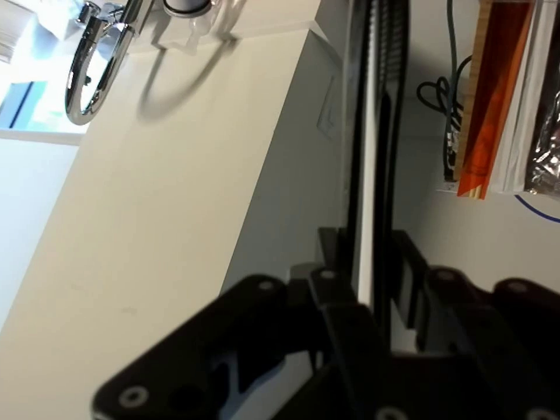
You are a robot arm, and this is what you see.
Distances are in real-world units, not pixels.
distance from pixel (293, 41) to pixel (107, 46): 486 millimetres
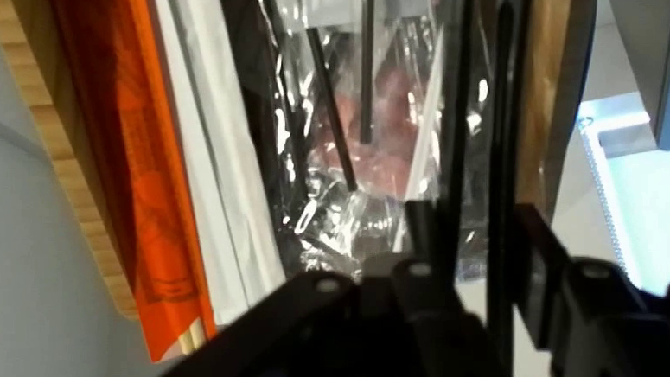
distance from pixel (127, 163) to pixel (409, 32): 105 millimetres
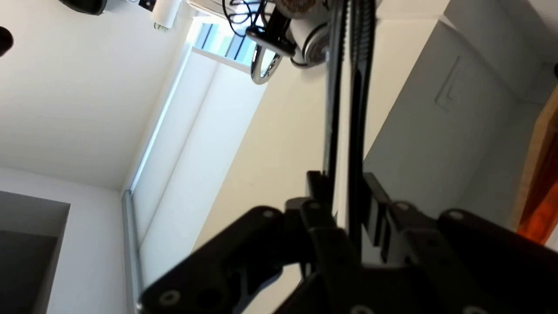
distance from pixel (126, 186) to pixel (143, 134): 522 millimetres
